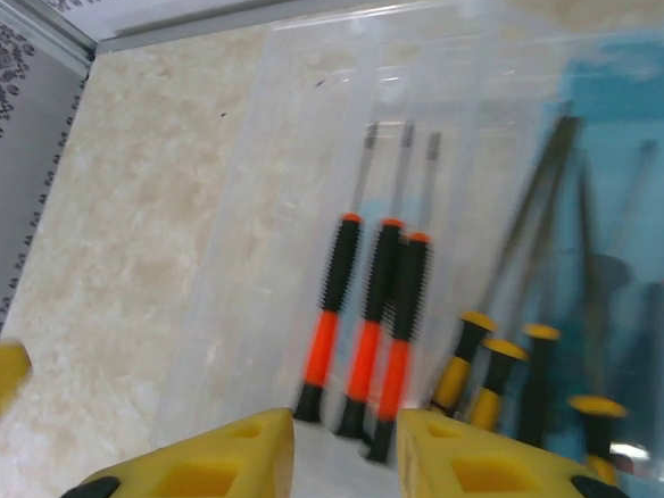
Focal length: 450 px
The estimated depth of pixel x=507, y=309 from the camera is 19.9 centimeters.
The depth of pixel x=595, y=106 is 22.8 centimeters.
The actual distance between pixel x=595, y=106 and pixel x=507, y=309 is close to 12.0 centimeters.
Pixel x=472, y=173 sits 31.2 centimeters from the camera.
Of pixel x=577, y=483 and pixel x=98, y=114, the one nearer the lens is pixel x=577, y=483.
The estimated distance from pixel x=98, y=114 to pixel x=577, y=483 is 61.7 centimeters.
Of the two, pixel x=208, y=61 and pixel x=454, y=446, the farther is pixel x=208, y=61.
